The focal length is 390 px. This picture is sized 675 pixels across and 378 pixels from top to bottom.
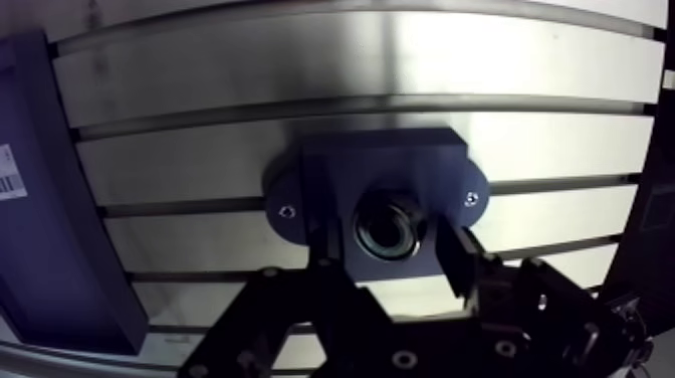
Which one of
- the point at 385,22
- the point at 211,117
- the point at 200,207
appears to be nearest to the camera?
the point at 385,22

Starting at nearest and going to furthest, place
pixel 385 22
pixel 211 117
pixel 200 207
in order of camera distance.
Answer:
pixel 385 22
pixel 211 117
pixel 200 207

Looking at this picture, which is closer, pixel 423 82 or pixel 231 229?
pixel 423 82

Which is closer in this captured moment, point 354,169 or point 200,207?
point 354,169

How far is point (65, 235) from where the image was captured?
0.21 meters

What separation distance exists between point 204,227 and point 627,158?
0.27 metres

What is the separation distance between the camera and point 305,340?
10.11 inches

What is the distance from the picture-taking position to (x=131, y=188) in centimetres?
19.8

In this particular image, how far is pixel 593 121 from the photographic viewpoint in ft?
0.60

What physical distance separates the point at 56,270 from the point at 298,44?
0.719 ft

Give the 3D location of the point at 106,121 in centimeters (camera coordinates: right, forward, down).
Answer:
(-11.4, 17.8, -3.8)

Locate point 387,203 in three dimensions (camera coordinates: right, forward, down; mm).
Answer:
(28, 168, 5)

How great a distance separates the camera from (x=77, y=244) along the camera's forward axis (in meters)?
0.18

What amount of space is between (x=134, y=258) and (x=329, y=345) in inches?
6.44

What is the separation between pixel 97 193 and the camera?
0.20m

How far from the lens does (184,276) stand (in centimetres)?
23.3

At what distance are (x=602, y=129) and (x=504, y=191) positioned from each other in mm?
76

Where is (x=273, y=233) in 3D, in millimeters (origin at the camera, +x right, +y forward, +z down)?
(-27, 213, 23)

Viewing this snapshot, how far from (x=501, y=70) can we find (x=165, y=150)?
0.18 meters

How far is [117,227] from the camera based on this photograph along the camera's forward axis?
0.21 m

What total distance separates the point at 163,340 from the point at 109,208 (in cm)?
11.2

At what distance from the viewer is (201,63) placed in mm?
168

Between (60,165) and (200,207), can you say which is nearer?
(60,165)
